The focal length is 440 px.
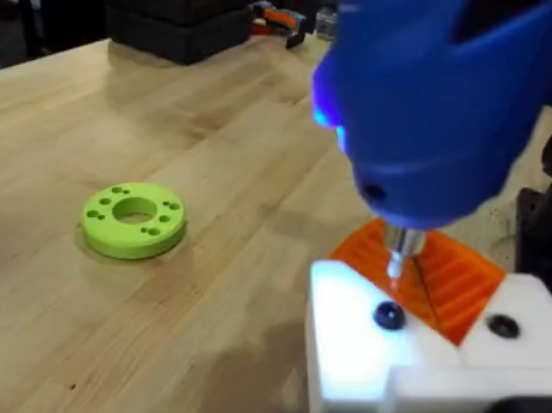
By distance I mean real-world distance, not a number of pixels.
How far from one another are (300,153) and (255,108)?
0.127 meters

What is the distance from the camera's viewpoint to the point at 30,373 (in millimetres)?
285

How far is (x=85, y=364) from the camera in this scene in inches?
11.60

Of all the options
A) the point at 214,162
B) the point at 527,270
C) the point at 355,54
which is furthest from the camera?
the point at 214,162

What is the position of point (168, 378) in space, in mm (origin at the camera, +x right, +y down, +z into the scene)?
(-72, 116, 295)

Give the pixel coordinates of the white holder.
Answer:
(392,341)

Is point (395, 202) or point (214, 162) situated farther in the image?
point (214, 162)

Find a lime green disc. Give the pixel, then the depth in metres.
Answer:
(132, 219), 0.411 metres

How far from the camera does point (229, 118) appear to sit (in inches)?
23.94

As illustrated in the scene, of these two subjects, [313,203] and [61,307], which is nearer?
[61,307]

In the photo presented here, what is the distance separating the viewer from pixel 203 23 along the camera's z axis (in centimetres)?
72.4

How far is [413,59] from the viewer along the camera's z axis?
0.082 metres

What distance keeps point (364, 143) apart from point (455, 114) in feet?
0.066

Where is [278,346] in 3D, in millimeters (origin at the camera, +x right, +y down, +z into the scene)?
(2, 105, 327)

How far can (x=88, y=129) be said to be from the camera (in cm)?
53.2

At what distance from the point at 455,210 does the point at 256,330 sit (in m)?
0.260

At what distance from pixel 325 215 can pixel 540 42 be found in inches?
15.29

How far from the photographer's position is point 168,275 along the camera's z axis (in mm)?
368

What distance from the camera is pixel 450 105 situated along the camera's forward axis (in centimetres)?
8.4
